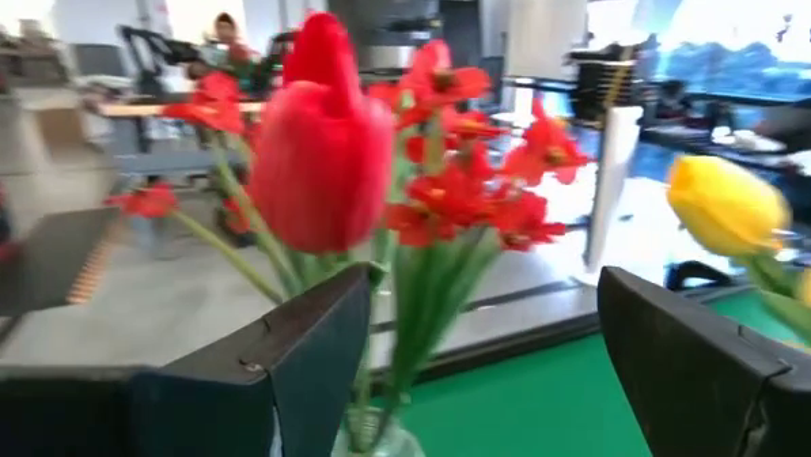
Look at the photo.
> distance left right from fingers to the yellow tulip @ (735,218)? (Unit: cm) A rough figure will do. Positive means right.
12
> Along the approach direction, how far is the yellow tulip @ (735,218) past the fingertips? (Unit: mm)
83
